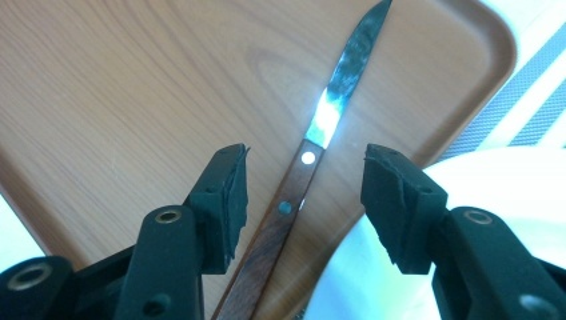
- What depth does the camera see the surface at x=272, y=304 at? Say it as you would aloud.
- One hundred thirty-four millimetres.
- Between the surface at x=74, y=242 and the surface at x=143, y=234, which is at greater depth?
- The surface at x=74, y=242.
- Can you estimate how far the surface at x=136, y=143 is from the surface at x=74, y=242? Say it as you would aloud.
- Fifty-six millimetres.
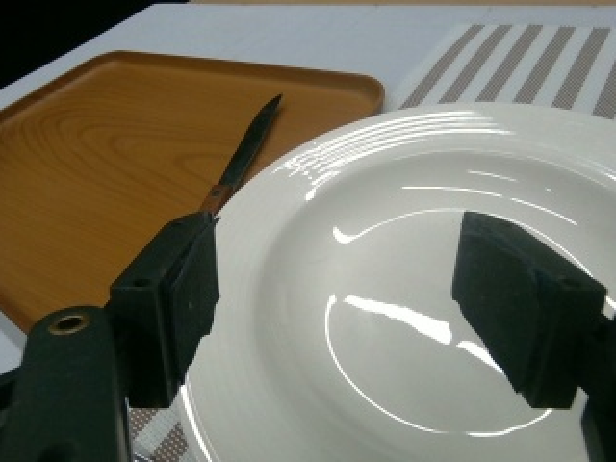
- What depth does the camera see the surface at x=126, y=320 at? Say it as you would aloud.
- Sixty-nine millimetres.
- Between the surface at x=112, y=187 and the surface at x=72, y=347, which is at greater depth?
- The surface at x=112, y=187.
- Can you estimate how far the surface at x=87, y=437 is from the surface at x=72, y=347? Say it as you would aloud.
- Eighteen millimetres.
